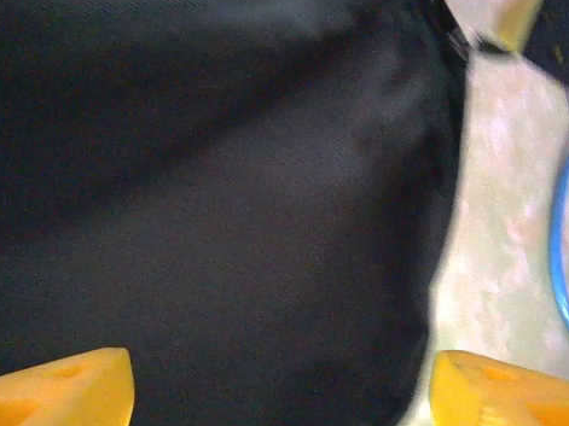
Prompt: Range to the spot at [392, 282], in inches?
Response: about 11.4 in

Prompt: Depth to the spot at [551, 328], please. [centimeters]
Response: about 37.0 cm

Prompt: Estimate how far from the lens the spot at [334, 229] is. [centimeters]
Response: about 26.8 cm

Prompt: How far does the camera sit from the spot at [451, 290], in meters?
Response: about 0.321 m

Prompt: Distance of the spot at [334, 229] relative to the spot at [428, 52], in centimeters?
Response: about 14.0 cm

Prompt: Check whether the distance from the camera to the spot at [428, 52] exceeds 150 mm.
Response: yes

